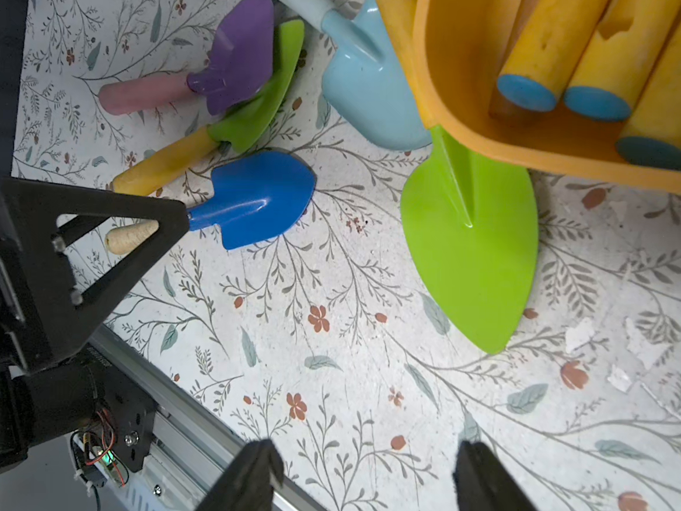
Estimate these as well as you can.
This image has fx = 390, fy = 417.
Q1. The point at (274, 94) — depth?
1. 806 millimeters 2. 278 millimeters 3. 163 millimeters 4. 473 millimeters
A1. 2. 278 millimeters

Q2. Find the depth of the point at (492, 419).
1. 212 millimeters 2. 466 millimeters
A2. 1. 212 millimeters

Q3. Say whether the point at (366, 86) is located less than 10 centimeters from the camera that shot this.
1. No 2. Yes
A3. 1. No

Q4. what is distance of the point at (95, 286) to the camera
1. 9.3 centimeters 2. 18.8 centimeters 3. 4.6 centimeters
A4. 2. 18.8 centimeters

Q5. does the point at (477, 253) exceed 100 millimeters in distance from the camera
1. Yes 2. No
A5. 1. Yes

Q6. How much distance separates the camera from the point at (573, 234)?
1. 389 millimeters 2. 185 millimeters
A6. 2. 185 millimeters

